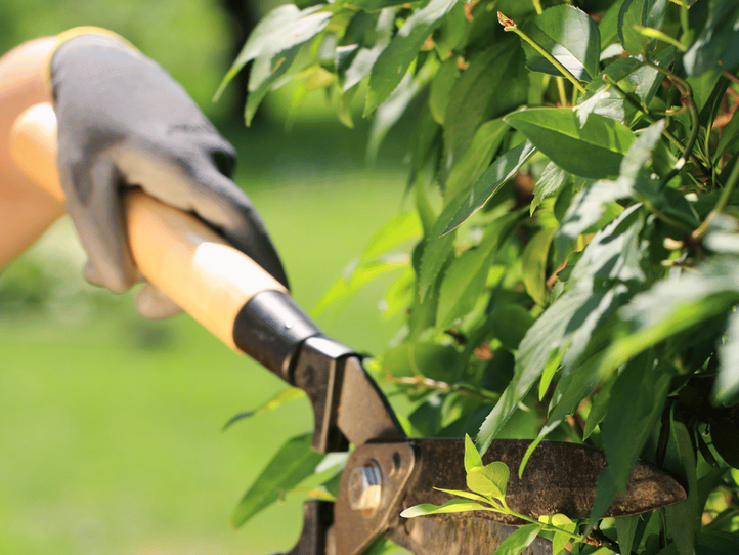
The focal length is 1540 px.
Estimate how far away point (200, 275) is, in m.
0.957
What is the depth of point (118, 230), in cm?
103.2
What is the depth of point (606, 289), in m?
0.668
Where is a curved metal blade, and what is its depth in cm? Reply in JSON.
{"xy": [483, 531], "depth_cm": 84.3}
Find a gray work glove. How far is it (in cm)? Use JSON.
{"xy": [140, 154], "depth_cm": 101.4}
